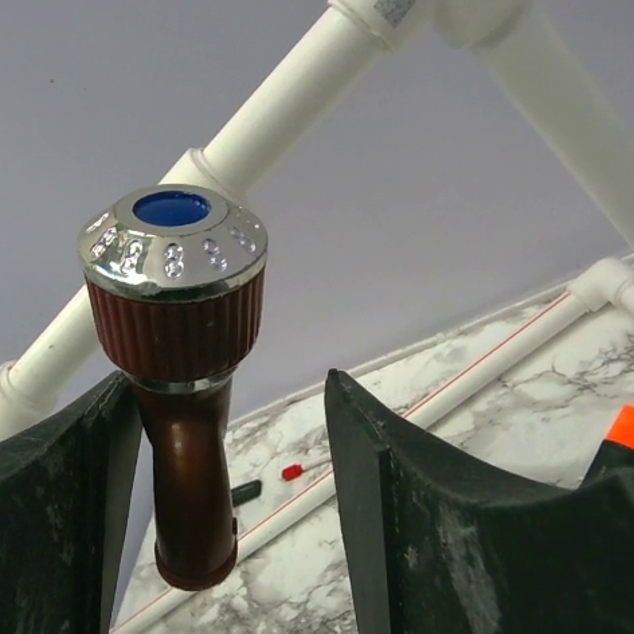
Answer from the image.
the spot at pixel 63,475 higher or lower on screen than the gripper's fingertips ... lower
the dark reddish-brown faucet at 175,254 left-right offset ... left: 8 mm
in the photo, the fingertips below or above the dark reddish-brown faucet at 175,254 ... below
